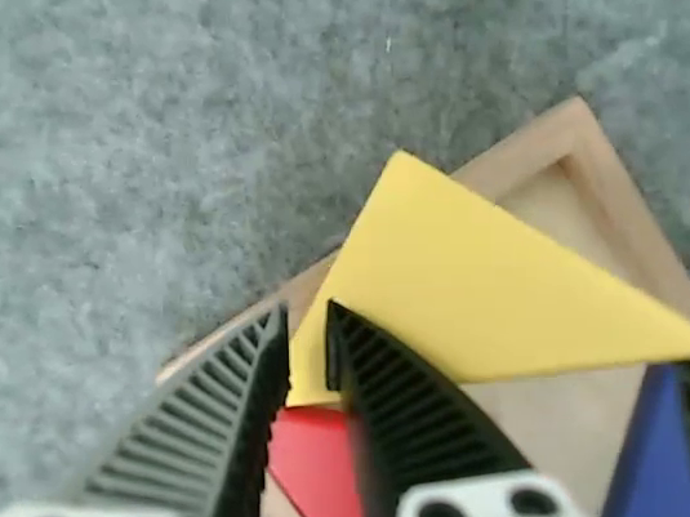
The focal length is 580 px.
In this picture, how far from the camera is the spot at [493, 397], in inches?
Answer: It's roughly 5.9 in from the lens.
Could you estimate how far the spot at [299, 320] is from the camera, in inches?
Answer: The depth is 5.5 in.
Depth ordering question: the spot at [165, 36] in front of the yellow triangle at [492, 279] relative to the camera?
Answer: No.
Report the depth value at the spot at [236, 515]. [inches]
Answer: It's roughly 3.3 in from the lens.
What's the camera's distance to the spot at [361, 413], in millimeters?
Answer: I'd estimate 95 mm.
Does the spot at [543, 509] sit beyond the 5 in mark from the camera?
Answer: No.
